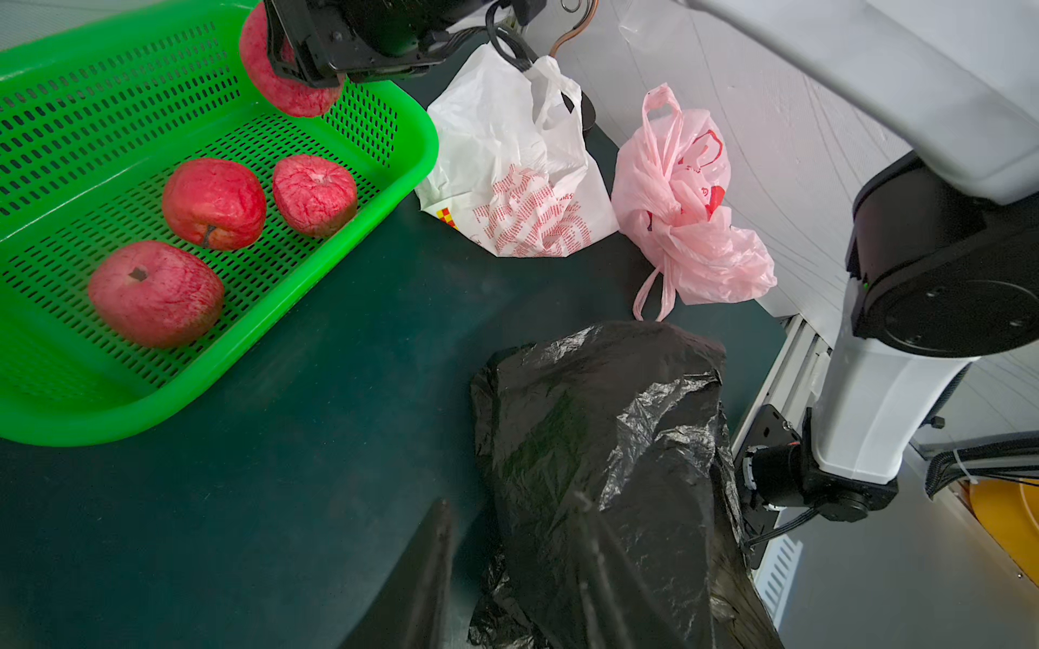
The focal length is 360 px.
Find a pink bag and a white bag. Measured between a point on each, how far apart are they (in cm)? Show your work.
Pink bag: at (691, 224), depth ≈ 39.0 cm
White bag: at (518, 185), depth ≈ 40.0 cm
Gap in the image plane ≈ 19.1 cm
Depth gap = 40.0 − 39.0 = 1.0 cm
Total distance = √(gap in the image plane² + depth gap²) = √(19.1² + 1.0²) = 19.1 cm
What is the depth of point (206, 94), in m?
0.373
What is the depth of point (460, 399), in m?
0.371
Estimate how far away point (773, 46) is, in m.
0.132
